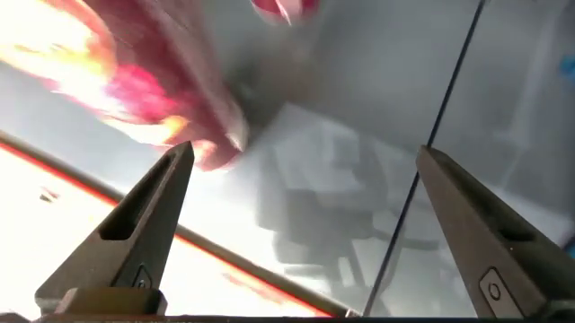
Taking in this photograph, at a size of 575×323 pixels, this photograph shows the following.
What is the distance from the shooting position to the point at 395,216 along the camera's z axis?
224 mm

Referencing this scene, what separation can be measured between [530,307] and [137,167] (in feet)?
0.853

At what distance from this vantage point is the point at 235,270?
220 mm

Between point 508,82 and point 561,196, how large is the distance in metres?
0.102

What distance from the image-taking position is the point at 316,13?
0.283 meters

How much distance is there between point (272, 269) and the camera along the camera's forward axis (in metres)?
0.219

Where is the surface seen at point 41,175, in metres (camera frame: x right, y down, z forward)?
(-0.216, 0.011, 0.255)

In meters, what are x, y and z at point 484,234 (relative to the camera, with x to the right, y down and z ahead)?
(0.057, 0.021, 0.083)

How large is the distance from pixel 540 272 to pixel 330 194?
165 mm

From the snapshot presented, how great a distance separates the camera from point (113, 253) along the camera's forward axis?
0.233 ft

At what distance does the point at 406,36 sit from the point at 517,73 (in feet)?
0.329

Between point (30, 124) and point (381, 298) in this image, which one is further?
point (30, 124)

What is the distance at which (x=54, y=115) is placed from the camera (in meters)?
0.270

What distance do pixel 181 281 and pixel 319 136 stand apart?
0.159 metres

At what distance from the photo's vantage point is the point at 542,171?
227 millimetres

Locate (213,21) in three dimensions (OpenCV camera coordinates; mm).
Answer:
(-73, -143, 292)

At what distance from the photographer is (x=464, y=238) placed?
9.3 cm

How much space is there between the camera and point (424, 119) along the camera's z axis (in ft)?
0.808

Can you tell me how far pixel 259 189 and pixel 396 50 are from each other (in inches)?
7.07
